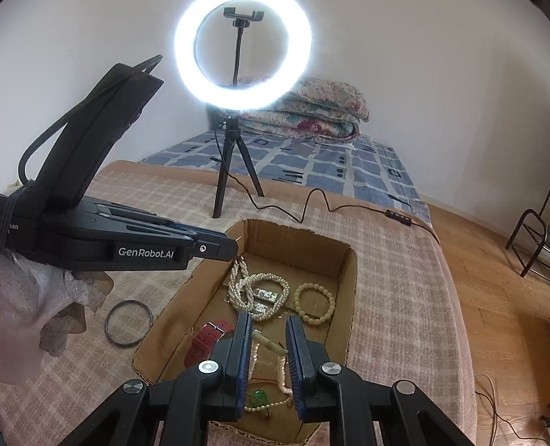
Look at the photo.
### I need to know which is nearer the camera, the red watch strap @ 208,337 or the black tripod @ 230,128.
the red watch strap

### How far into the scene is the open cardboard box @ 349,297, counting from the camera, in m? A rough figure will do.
0.26 meters

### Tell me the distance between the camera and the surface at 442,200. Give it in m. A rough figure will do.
1.49 meters

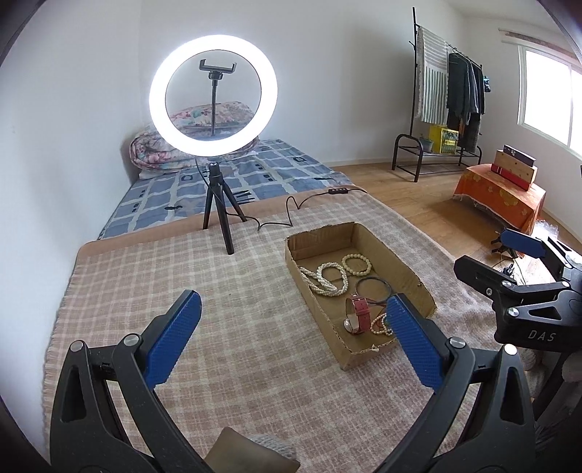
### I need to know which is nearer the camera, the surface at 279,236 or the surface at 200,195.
the surface at 279,236

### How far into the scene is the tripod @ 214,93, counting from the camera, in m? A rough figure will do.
0.36 meters

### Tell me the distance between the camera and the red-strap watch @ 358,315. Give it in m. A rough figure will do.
0.28 meters

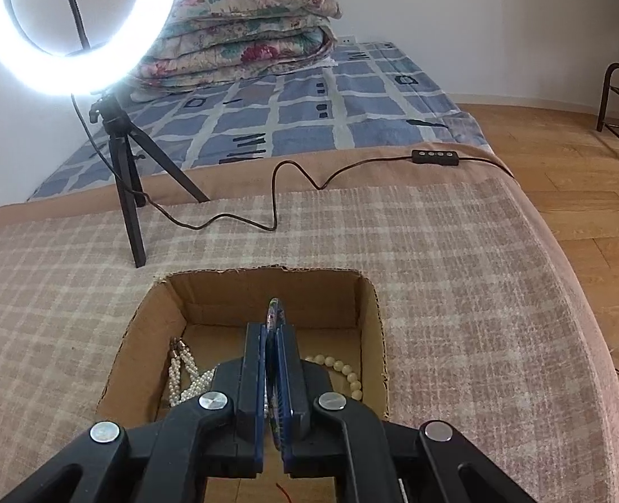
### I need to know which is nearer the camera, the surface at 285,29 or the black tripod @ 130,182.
the black tripod @ 130,182

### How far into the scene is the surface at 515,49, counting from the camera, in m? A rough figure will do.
1.22 meters

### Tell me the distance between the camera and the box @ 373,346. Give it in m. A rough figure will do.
0.22 meters

